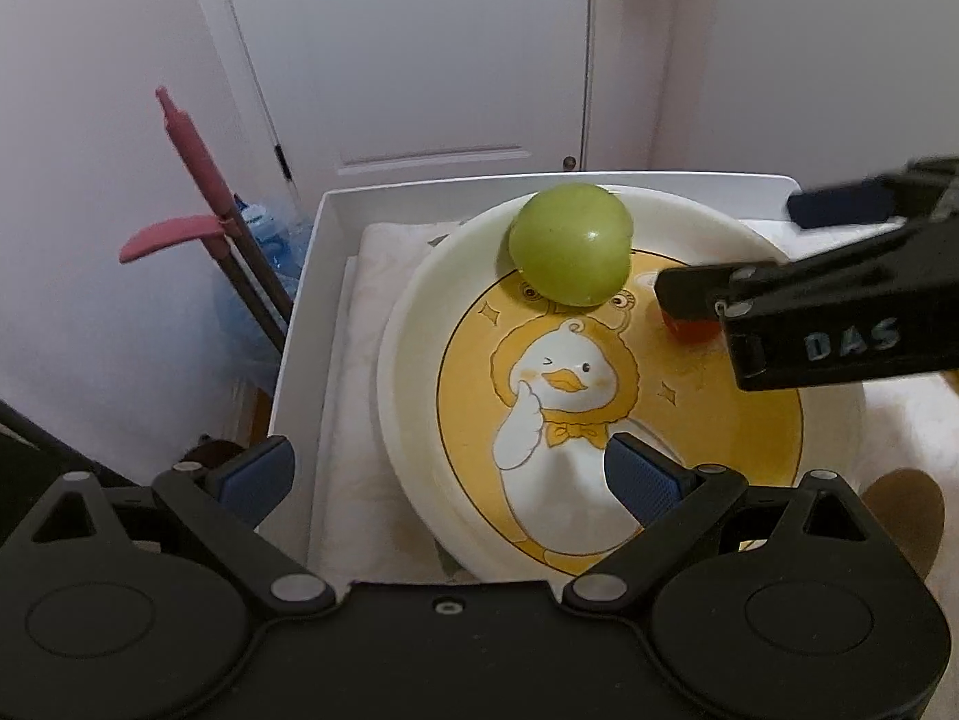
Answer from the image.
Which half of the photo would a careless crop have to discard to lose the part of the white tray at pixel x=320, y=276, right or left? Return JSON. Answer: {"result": "left"}
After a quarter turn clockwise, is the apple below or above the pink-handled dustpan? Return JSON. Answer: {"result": "below"}
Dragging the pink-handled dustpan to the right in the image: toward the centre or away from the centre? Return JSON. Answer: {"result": "toward the centre"}
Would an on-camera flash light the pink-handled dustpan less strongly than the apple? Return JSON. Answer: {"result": "yes"}
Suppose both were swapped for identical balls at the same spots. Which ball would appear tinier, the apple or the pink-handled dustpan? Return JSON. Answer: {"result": "the pink-handled dustpan"}
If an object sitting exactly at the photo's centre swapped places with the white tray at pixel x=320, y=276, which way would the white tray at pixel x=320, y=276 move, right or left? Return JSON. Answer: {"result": "right"}
